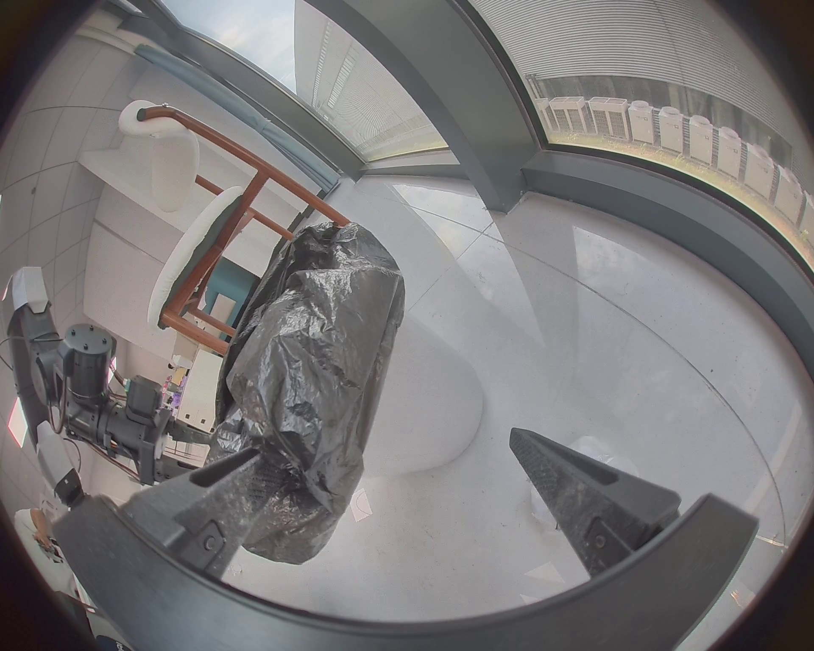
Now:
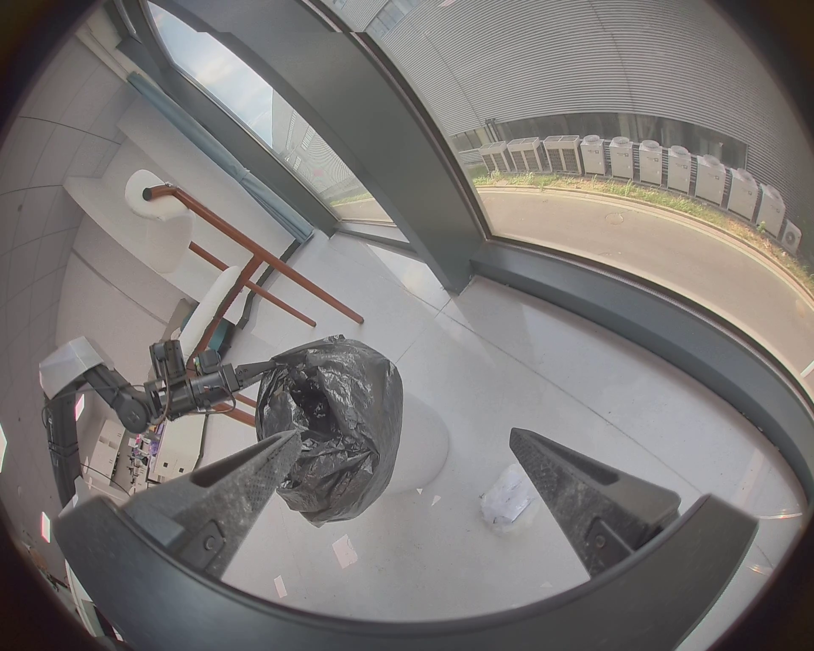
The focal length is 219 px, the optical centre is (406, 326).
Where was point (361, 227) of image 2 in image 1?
[393, 162]
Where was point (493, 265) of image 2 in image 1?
[551, 171]
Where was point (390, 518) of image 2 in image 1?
[398, 491]
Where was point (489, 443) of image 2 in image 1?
[546, 402]
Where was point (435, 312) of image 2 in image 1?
[475, 234]
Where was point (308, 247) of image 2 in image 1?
[334, 195]
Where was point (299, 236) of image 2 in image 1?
[325, 186]
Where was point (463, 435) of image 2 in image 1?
[508, 389]
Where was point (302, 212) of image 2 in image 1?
[326, 156]
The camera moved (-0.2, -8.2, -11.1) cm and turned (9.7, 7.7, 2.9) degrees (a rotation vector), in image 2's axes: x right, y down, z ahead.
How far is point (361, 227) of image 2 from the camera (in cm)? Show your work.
In image 1: (393, 162)
Lens distortion: too large to triangulate
Estimated depth ~ 116.9 cm
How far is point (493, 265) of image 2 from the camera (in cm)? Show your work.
In image 1: (551, 171)
Lens distortion: too large to triangulate
Estimated depth ~ 46.2 cm
